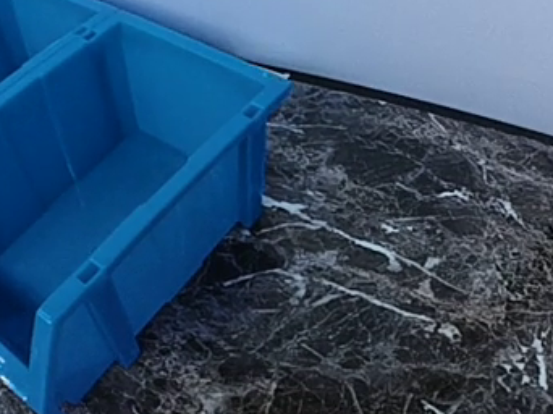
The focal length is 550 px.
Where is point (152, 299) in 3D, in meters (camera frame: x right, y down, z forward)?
(-0.076, 0.057, 0.331)

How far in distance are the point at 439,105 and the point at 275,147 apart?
0.596 ft

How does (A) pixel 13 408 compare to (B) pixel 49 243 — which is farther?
(B) pixel 49 243

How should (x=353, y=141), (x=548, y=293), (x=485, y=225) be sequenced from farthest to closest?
(x=353, y=141) > (x=485, y=225) > (x=548, y=293)

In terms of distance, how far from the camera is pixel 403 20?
0.47 m

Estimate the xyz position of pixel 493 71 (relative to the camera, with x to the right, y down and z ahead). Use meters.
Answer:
(0.205, -0.126, 0.484)

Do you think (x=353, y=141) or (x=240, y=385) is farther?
(x=353, y=141)

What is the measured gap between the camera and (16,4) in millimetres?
440

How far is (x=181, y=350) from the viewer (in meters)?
0.35

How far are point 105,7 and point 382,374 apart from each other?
0.33 m

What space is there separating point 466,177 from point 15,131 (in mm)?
353

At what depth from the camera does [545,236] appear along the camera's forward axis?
0.41m

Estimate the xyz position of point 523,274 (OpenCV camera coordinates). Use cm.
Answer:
(18.8, 5.2, 39.3)

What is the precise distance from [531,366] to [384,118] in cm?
24.9

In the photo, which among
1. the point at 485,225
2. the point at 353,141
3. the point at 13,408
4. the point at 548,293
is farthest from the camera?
the point at 353,141

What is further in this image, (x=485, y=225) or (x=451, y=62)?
(x=451, y=62)

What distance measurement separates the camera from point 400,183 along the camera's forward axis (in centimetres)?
44.1

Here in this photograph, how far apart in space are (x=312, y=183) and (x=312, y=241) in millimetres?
56

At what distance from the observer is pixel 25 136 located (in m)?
0.35

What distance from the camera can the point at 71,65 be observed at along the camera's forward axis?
360 millimetres

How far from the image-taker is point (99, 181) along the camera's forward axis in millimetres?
423

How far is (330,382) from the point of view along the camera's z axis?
1.112 ft

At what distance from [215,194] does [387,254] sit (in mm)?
138
